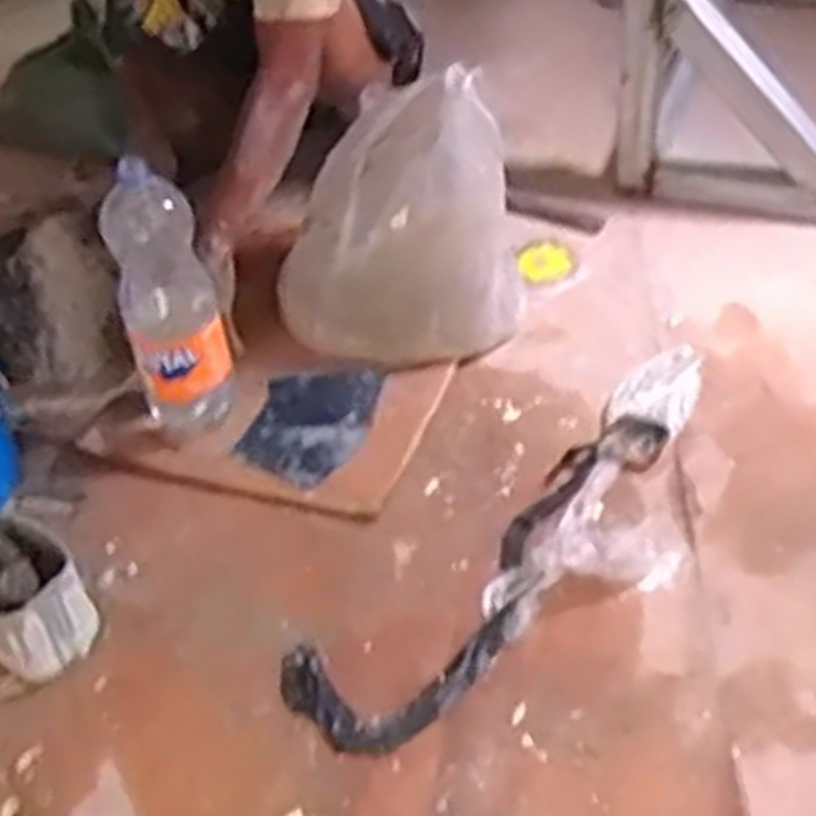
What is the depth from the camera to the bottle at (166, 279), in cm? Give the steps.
Edge pixels: (125, 156), (203, 430)
Real size across the view ~ 31.1 cm
Apparent size = sqrt((203 - 125)**2 + (430 - 156)**2) = 285 px
Focal length ~ 1110 px
Depth = focal length * real size / apparent size = 1110 * 31.1 / 285 = 121.1 cm
